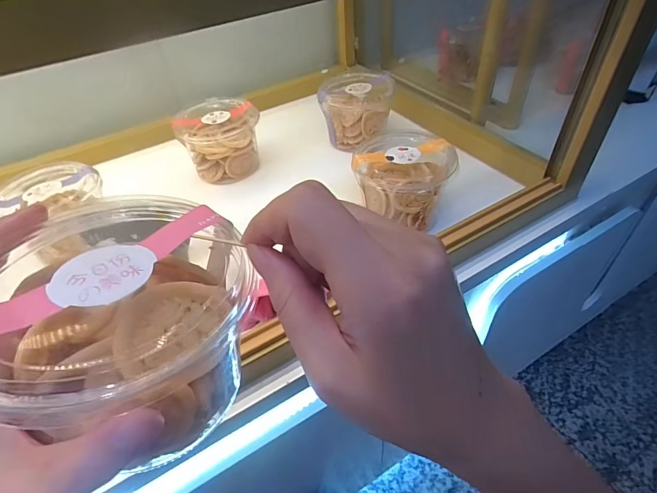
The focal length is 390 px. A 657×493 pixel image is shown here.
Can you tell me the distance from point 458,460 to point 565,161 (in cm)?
41.5

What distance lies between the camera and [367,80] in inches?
23.71

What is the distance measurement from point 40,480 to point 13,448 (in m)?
0.02

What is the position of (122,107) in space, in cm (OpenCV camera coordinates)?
(-43.1, -28.9, 81.8)

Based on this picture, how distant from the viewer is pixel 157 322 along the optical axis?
16.4cm

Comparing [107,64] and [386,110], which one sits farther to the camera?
[107,64]

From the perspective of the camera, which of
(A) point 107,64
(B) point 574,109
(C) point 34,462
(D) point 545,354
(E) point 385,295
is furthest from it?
(D) point 545,354

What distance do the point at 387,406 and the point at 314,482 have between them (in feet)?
2.58

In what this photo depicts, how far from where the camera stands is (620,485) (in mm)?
791

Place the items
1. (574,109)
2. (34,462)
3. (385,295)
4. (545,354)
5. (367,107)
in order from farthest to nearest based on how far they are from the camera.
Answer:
(545,354) > (367,107) > (574,109) > (34,462) > (385,295)

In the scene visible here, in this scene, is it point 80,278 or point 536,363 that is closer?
point 80,278

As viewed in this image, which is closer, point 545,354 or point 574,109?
point 574,109

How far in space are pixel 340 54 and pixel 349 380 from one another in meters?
0.77

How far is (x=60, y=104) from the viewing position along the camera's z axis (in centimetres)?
77.9

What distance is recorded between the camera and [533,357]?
0.95 meters

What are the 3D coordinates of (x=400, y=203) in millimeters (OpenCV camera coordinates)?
(79, -47, 432)

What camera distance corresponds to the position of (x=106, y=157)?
2.090 ft

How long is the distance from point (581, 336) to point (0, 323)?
121.8 cm

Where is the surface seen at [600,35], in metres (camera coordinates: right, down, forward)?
(0.264, -0.205, 0.380)

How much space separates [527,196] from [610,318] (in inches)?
34.40

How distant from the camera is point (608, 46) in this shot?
14.67 inches

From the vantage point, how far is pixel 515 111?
0.63m

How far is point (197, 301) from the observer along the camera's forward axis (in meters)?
0.18
